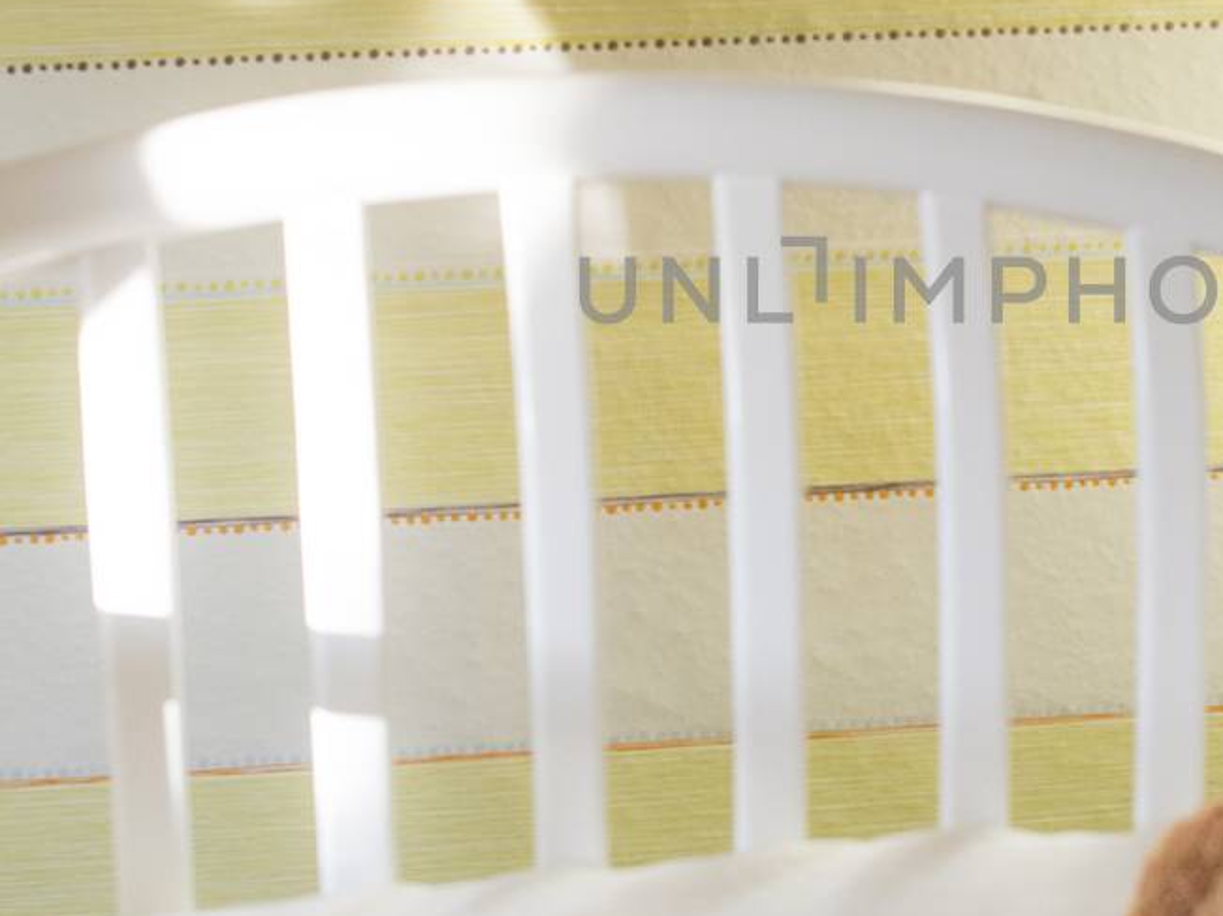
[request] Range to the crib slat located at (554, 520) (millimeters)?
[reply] roughly 1673 millimeters
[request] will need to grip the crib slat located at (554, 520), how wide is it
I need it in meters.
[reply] roughly 0.028 meters
